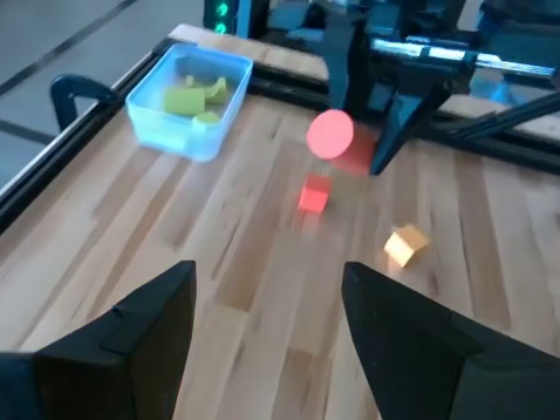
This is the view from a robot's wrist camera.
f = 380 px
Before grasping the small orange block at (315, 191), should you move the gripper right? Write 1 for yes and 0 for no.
1
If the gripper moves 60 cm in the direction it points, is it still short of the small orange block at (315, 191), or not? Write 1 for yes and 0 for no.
0
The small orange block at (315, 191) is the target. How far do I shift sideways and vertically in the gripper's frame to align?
right by 7.7 cm, down by 7.3 cm
